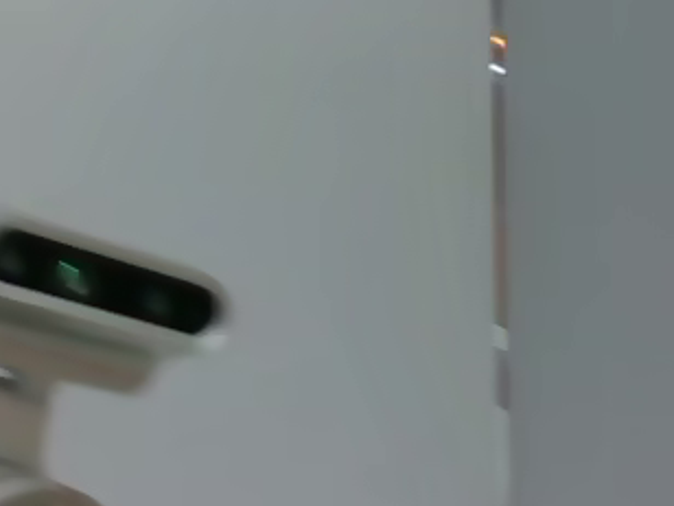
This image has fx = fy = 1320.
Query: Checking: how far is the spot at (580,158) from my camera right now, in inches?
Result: ~35.1 inches
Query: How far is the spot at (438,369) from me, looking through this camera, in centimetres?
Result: ~96.5 centimetres
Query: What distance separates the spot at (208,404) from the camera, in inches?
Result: ~35.7 inches
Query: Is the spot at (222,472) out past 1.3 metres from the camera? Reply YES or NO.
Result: NO
